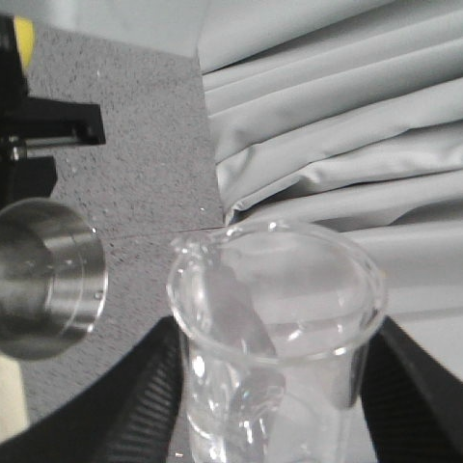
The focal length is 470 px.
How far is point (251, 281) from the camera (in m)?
0.13
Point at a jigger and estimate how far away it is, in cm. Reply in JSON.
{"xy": [37, 267], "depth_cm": 14.5}
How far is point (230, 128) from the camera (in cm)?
60.1
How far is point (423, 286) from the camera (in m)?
0.55
